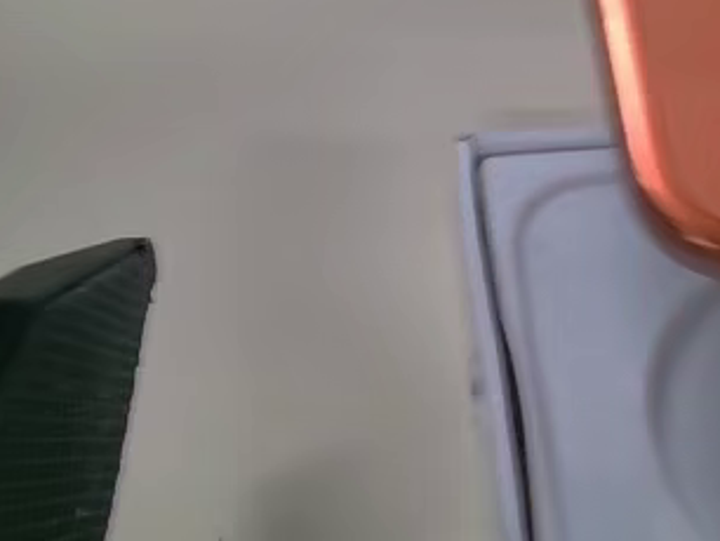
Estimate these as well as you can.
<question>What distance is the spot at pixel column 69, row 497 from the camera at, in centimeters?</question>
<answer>About 7.9 centimeters</answer>
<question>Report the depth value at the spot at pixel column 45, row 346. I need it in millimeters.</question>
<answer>About 75 millimeters</answer>
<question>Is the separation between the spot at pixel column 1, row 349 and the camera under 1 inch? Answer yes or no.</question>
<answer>No</answer>
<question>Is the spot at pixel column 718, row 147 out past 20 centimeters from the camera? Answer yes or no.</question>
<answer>No</answer>
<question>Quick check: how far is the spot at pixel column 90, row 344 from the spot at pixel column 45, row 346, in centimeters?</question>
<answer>About 0.9 centimeters</answer>
